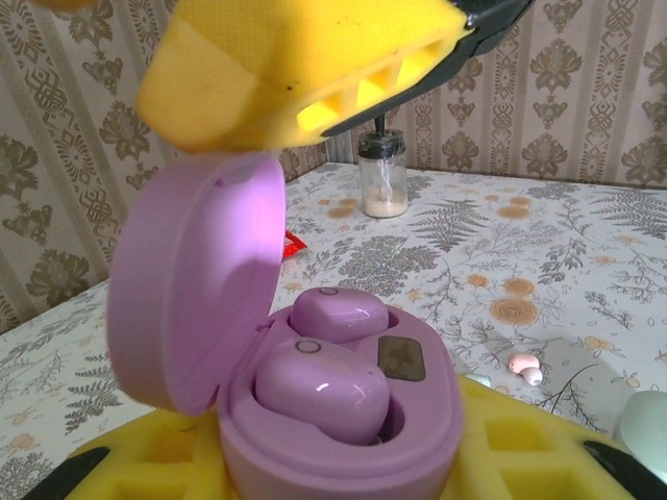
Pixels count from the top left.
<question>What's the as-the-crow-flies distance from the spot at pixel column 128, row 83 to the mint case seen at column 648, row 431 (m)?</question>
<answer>~0.600 m.</answer>
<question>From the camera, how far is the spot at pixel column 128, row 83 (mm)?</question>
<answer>~502 mm.</answer>
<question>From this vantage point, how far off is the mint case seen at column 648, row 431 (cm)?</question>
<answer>~22.1 cm.</answer>
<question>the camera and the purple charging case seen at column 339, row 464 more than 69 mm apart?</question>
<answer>No.</answer>
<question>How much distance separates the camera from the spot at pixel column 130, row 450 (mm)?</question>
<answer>~61 mm.</answer>
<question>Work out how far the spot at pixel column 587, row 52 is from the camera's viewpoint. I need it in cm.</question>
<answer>~56.7 cm.</answer>
